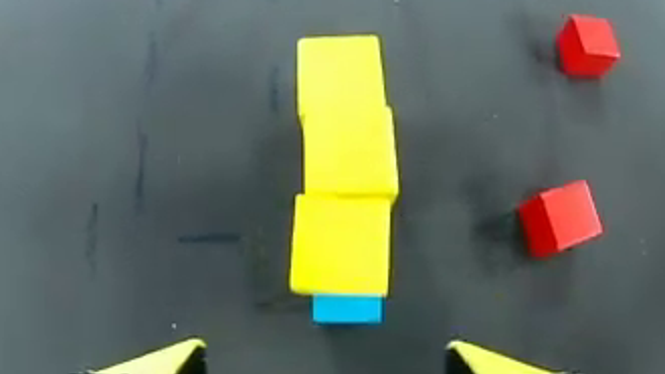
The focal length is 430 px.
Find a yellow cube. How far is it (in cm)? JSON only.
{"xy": [338, 231], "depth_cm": 13.2}
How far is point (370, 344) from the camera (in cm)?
20.5
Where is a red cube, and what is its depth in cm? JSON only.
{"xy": [558, 219], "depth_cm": 18.9}
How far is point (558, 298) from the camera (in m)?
0.206
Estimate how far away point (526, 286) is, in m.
0.209
